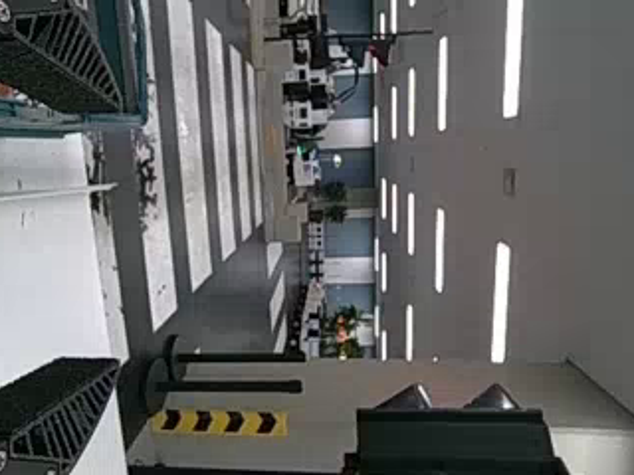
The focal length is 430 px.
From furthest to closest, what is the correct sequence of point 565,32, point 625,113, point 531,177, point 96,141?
point 531,177 > point 565,32 > point 625,113 > point 96,141

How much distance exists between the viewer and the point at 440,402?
2618 mm

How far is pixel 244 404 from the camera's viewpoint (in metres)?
2.619

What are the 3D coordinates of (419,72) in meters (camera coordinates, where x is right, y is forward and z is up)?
(1.763, 7.652, 2.903)

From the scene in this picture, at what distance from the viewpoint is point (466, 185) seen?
5.287 metres

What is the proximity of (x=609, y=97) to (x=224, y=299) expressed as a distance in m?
3.356

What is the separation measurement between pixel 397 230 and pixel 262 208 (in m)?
4.789

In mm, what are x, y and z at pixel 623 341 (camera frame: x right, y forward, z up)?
(1718, 2559, -588)

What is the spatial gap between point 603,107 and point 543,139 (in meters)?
0.707

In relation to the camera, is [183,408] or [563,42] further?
[563,42]

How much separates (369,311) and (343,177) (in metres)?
3.750

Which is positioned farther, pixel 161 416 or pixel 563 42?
pixel 563 42

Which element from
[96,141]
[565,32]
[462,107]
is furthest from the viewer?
[462,107]

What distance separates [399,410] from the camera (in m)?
1.747

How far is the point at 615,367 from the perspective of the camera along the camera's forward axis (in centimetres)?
262.7

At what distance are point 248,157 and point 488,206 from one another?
2.906 meters

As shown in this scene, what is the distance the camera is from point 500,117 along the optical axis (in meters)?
4.226

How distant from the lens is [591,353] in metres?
2.849

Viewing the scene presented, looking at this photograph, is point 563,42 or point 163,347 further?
point 563,42

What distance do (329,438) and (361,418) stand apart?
0.831 m

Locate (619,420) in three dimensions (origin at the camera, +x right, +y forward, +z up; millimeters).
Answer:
(1601, 2418, -978)

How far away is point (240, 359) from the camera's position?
279.8cm

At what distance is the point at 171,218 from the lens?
9.328ft
